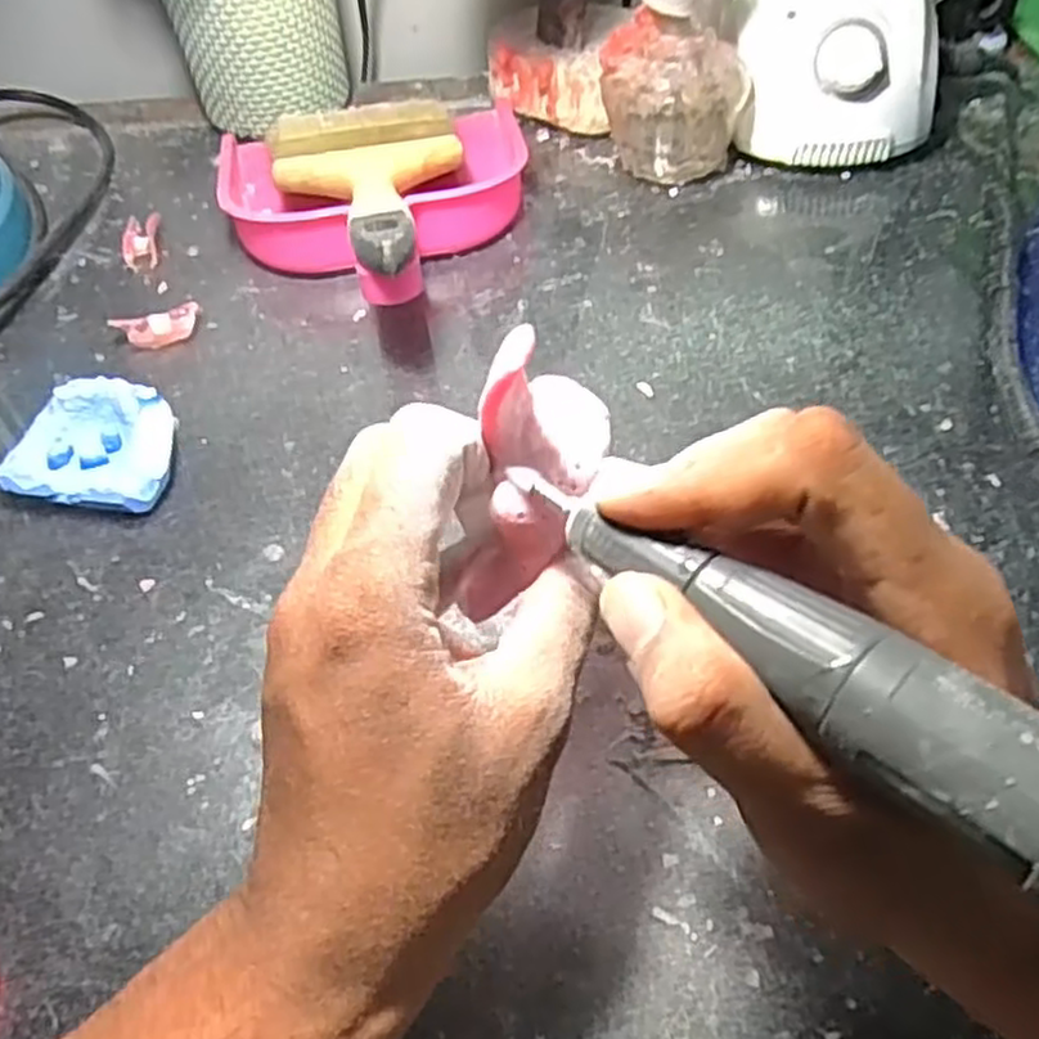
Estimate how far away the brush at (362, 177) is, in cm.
43.8
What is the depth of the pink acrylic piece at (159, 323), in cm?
43.2
